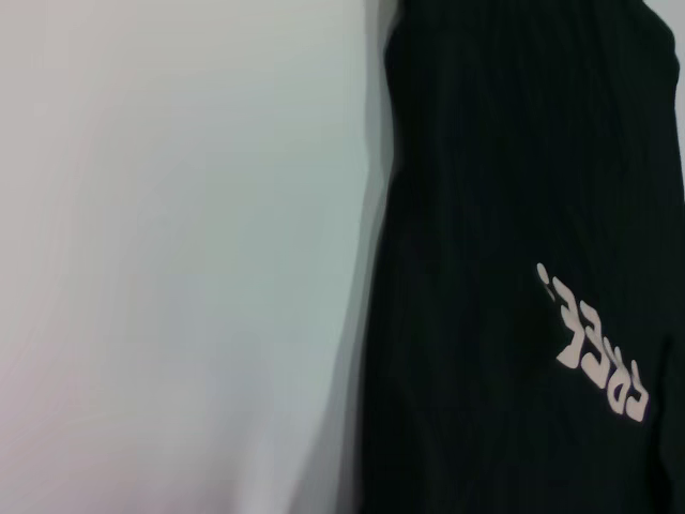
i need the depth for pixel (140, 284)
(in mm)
It's about 180mm away.
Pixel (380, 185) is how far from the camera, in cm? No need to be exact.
Close to 28cm.
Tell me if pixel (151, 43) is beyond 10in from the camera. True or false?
false
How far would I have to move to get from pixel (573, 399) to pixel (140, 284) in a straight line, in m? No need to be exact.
About 0.28m, straight-line.
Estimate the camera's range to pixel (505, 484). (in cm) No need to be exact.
It's about 30cm away.
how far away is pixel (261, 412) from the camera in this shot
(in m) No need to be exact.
Its depth is about 0.20m.
